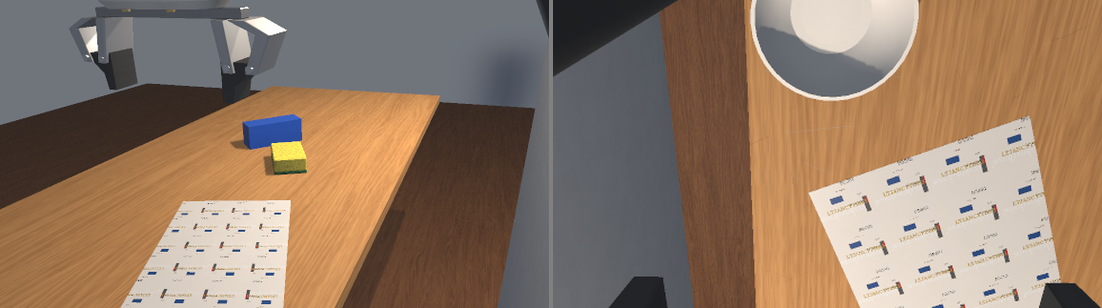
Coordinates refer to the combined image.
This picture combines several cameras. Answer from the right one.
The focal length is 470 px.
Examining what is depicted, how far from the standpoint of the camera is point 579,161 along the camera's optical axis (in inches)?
28.94

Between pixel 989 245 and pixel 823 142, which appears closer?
pixel 823 142

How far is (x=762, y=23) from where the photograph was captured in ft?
1.164

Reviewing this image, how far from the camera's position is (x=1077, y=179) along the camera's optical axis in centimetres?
46.3

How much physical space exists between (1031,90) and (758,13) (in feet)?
0.797

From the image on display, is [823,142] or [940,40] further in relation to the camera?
[823,142]

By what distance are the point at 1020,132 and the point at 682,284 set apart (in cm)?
125.8

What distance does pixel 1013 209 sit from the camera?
473 millimetres

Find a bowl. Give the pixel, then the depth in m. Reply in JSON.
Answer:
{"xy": [833, 27], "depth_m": 0.383}

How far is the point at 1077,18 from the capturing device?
398mm

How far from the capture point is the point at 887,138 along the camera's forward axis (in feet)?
1.419

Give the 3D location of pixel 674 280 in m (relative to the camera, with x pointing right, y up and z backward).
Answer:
(-0.444, -0.369, -1.345)

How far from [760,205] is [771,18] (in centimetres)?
17.9

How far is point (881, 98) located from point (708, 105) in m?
0.967

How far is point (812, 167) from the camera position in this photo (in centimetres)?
44.0

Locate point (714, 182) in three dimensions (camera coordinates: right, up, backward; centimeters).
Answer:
(-34.0, -8.6, -140.5)

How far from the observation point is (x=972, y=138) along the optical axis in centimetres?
43.7
